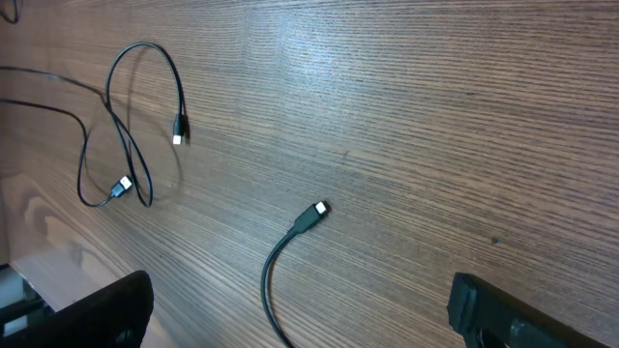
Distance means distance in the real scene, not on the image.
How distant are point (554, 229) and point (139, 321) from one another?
0.188m

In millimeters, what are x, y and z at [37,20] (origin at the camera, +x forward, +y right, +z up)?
(434, -376, 213)

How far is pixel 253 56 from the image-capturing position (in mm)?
244

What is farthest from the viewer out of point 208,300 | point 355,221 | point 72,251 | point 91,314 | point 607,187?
point 72,251

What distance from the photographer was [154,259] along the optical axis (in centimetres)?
36.2

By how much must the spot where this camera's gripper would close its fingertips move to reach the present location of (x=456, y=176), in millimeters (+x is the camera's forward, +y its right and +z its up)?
(84, 87, 33)

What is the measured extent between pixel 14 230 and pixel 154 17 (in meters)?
0.609

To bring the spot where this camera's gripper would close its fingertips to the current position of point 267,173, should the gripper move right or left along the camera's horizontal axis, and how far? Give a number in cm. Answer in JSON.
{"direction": "left", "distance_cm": 3.1}

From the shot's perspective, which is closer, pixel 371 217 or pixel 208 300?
pixel 371 217

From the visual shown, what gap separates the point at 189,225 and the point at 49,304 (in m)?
0.483

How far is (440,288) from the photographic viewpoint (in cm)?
19.3

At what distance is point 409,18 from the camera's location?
7.11 inches

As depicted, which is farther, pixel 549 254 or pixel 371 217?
pixel 371 217

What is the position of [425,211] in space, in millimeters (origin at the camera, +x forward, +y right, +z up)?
(191, 73, -23)

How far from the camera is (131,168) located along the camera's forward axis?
35.9cm

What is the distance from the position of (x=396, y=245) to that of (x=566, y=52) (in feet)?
0.443

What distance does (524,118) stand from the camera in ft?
0.520

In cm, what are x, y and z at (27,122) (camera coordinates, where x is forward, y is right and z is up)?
(50.6, -45.4, 8.3)

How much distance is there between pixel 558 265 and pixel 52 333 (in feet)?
0.672

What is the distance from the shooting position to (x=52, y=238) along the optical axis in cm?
52.3

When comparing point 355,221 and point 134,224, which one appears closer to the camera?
point 355,221

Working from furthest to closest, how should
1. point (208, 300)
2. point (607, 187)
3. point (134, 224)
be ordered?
point (134, 224), point (208, 300), point (607, 187)

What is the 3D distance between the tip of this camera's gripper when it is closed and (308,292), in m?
0.165

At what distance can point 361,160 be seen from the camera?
20.9cm

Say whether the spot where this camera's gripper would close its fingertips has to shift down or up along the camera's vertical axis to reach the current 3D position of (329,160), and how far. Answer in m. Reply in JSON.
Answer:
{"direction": "up", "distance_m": 0.044}

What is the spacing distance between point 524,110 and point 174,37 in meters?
0.284

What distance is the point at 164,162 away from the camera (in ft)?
1.062
